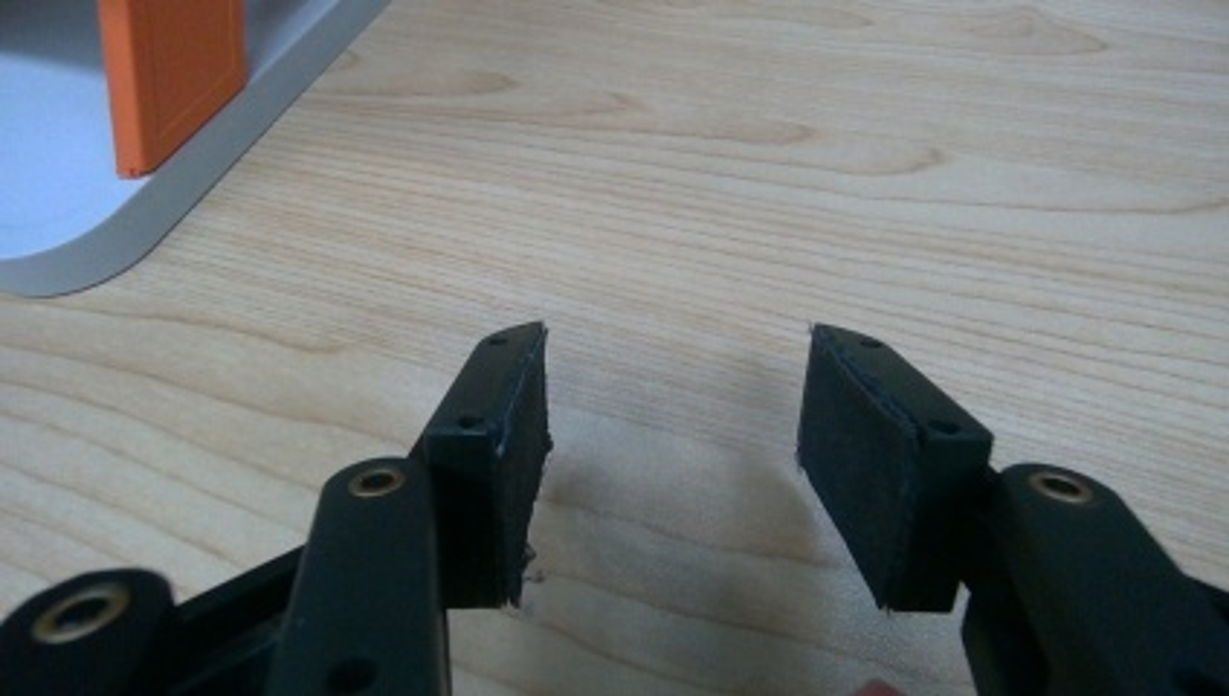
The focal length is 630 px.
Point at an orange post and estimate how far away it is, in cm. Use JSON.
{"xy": [172, 39], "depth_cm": 13.9}
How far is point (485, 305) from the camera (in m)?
0.14
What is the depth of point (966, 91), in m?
0.17
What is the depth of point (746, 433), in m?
0.12
